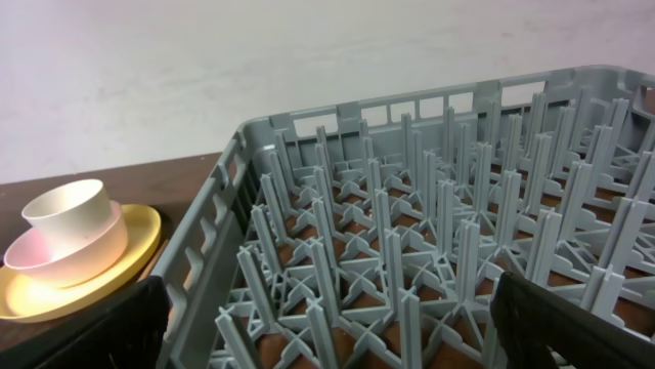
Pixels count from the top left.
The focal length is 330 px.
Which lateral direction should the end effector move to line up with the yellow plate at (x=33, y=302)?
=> Left.
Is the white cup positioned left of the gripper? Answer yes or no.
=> Yes.
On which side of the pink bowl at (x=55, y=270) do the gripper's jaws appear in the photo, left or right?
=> Right.
